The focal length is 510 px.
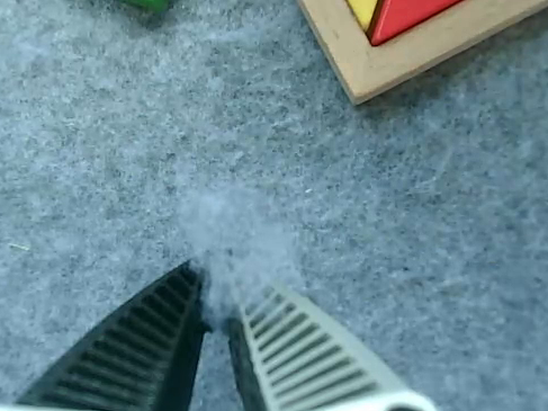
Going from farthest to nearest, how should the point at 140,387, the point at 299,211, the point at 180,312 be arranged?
the point at 299,211
the point at 180,312
the point at 140,387

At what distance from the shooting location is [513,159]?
12.6 cm

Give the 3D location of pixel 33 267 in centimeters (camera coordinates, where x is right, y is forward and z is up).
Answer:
(-6.6, 13.6, -1.7)

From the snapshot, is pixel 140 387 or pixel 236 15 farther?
pixel 236 15

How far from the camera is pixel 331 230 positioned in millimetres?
130

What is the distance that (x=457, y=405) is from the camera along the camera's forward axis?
4.95 inches

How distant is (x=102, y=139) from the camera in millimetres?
136

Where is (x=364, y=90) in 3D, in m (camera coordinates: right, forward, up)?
(0.021, 0.122, 0.027)

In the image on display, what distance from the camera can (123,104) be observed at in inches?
5.34

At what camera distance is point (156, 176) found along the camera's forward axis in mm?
134

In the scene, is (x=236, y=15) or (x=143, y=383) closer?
(x=143, y=383)

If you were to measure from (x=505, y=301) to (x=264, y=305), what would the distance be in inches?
2.31

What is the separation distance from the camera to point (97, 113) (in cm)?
13.6

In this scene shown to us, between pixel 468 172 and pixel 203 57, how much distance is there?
0.074 meters

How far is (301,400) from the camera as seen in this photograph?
0.085 meters

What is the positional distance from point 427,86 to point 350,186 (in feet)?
0.103

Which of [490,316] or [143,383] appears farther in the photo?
[490,316]

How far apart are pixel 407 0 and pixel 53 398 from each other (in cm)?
11.1

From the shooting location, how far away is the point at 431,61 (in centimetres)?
12.2

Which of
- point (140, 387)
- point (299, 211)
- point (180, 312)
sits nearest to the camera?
point (140, 387)

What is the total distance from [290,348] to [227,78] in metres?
0.072

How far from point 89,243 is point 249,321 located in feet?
0.177

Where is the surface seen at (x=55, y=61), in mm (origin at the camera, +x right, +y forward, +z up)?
(-61, 138, 40)
